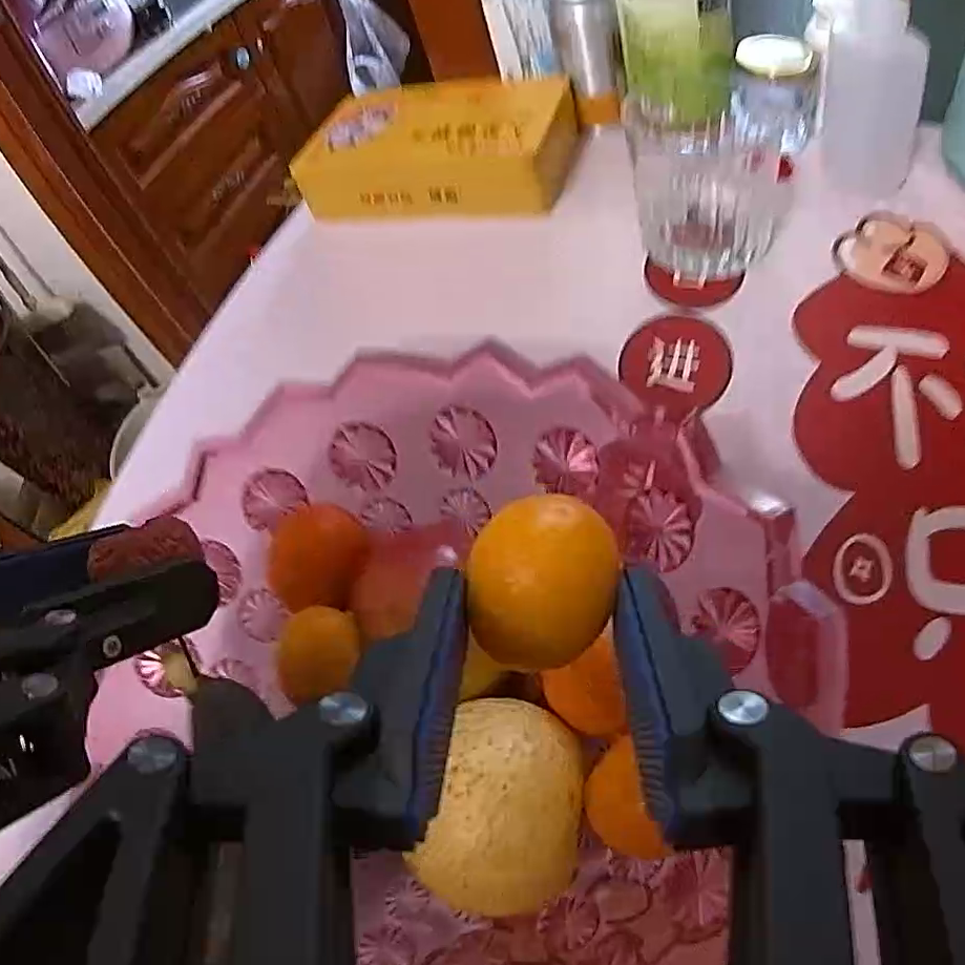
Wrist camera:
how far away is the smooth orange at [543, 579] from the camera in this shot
0.111 m.
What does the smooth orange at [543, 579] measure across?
0.029 m.
